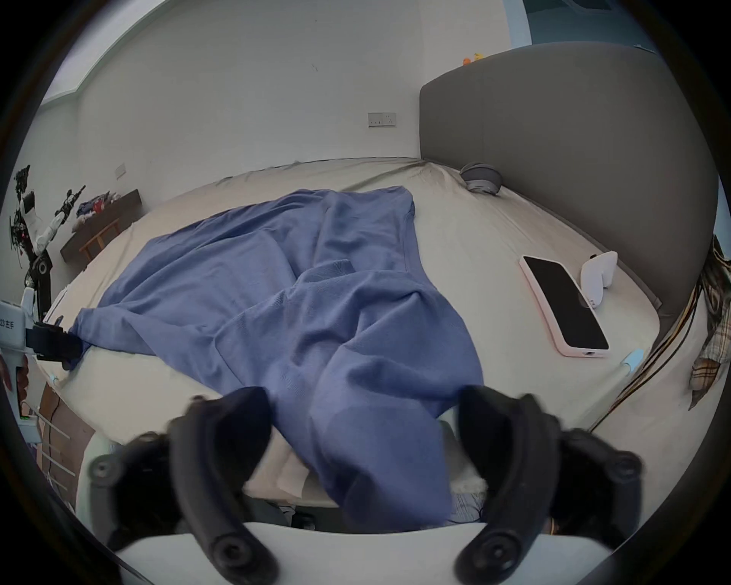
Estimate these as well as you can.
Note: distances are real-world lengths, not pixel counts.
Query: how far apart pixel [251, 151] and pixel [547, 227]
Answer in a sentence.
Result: That's roughly 1566 millimeters.
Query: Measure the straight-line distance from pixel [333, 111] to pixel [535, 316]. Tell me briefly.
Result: Estimated: 1471 millimeters.
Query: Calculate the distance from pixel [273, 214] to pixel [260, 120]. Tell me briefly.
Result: Best guess: 1234 millimeters.
